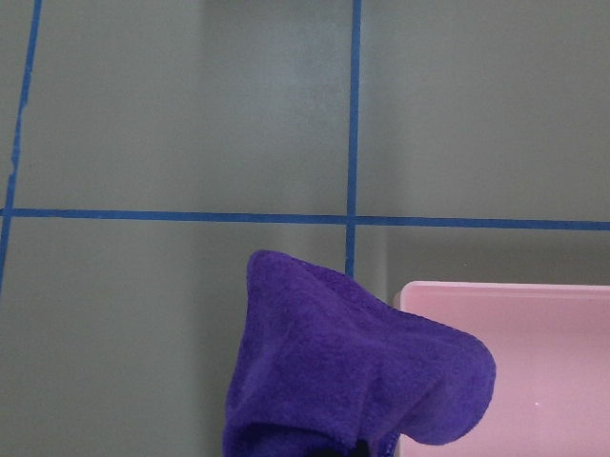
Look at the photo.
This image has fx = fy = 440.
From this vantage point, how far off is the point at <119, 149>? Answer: The point at <119, 149> lies at roughly 52.5 cm from the camera.
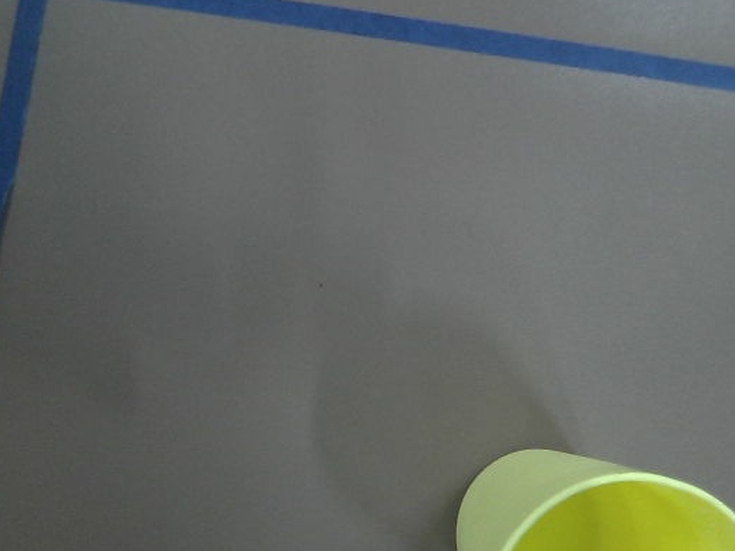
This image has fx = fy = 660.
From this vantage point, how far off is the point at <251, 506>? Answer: The point at <251, 506> lies at roughly 23.4 cm from the camera.
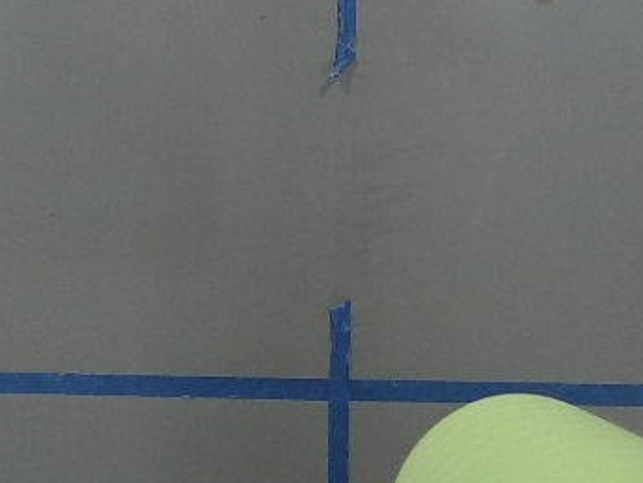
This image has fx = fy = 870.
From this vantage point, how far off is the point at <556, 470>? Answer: The point at <556, 470> lies at roughly 17.1 cm from the camera.
